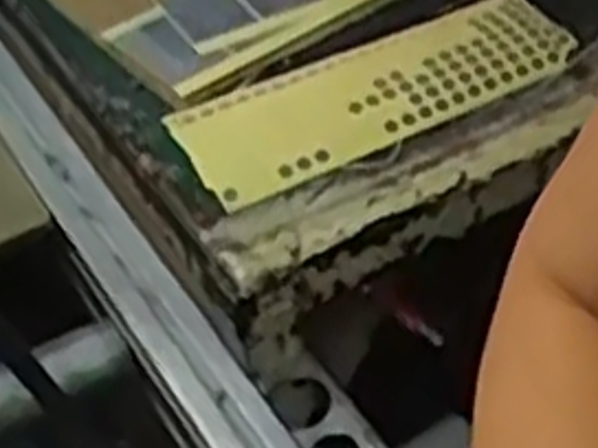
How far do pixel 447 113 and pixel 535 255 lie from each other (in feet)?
1.683

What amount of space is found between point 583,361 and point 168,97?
0.631 meters

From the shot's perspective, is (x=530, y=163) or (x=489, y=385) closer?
(x=489, y=385)

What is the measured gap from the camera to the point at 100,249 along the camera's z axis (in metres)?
0.906

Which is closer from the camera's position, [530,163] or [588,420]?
[588,420]

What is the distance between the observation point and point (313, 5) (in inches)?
40.82

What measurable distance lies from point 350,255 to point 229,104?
168mm

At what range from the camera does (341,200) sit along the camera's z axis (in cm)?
87.2

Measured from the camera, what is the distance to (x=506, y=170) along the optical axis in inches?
34.92

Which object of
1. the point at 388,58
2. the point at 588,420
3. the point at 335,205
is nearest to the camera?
the point at 588,420

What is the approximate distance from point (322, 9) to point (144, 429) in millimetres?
338

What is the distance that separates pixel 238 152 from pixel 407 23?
0.182 meters

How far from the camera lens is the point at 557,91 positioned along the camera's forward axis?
0.938 metres

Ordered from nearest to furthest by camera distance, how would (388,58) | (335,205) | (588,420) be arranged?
(588,420), (335,205), (388,58)

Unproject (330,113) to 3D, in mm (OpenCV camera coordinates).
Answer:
(22, -76, 944)

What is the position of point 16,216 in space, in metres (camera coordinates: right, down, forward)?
(-0.183, -0.005, 0.921)

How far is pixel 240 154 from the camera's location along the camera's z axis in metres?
0.912

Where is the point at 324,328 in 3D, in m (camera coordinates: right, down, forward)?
(0.017, 0.071, 0.933)

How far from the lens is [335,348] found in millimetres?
952

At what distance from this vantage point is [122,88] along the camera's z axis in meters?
0.997

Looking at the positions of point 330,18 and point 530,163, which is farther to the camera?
point 330,18

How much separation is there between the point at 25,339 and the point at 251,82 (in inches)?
11.13

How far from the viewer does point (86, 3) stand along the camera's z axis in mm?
1093
